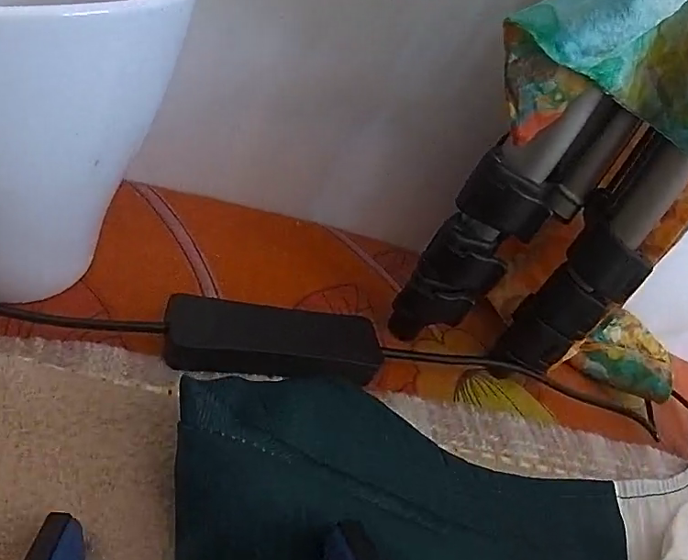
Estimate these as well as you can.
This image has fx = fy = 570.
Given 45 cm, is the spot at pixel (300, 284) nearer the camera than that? Yep
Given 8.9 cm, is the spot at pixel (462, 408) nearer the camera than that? Nope
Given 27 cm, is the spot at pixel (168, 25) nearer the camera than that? Yep
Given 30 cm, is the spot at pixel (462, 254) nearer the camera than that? Yep
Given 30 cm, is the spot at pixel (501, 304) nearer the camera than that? Yep
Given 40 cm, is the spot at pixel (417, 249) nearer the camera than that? Yep
